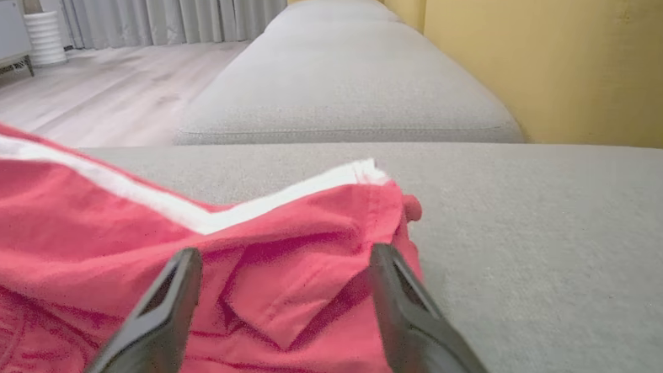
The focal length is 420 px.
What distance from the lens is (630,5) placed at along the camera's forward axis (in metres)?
0.528

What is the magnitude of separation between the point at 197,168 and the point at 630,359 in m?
0.341

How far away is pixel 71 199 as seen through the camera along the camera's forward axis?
0.198 m

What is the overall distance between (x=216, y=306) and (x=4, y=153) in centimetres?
14.2

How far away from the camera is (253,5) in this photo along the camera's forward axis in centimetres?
355.0

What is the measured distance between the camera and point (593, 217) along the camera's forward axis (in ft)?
1.029

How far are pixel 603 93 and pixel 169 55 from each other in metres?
3.149

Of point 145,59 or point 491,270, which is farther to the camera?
point 145,59

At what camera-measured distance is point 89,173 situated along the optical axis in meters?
0.211

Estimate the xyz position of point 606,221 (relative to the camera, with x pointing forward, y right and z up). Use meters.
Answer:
(0.310, 0.191, -0.025)

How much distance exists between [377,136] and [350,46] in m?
0.457

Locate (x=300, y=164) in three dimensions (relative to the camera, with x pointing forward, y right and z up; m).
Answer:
(0.393, -0.030, 0.020)

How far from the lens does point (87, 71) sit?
8.962 feet

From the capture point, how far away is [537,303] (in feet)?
0.766

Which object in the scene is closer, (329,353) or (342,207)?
(329,353)

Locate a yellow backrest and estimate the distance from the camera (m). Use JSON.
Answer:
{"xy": [624, 8], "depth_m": 0.533}

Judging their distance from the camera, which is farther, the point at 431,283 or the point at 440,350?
the point at 431,283

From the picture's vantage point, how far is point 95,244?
0.191 m

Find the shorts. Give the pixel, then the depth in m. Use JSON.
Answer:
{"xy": [144, 261], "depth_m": 0.173}
